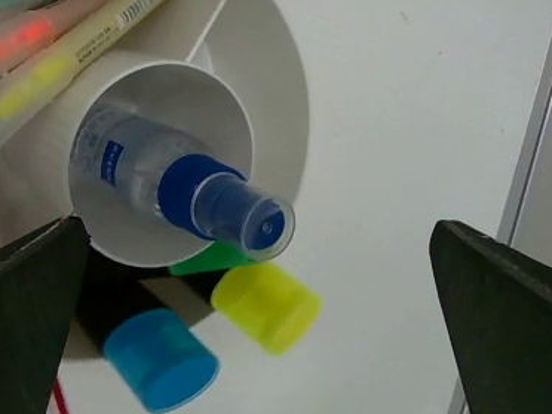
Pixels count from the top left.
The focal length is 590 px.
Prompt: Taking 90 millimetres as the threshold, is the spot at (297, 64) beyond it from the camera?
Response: yep

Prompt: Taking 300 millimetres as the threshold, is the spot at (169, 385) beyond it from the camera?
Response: nope

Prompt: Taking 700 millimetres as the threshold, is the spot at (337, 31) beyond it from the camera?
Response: nope

